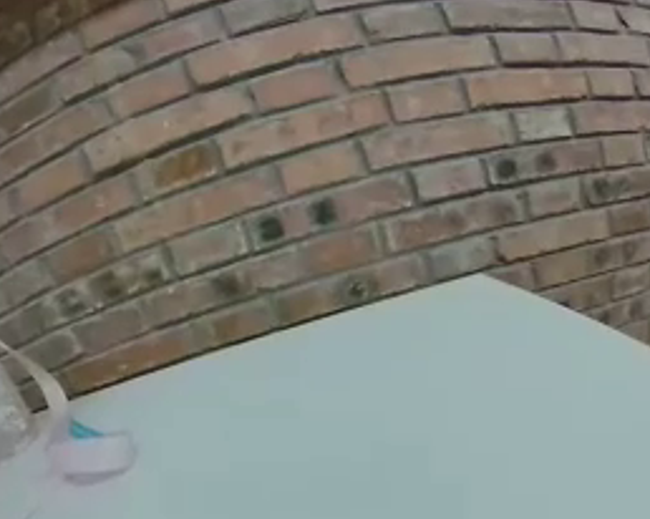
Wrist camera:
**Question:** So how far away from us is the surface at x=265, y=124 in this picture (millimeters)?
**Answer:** 531 mm

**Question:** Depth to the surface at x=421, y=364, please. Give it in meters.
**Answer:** 0.374 m

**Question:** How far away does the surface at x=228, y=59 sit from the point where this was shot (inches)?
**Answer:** 20.2 in

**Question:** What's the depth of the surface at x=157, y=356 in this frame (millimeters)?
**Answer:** 537 mm

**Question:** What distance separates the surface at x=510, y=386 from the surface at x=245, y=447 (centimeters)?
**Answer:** 23.5 cm

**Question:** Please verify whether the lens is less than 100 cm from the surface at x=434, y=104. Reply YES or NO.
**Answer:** YES

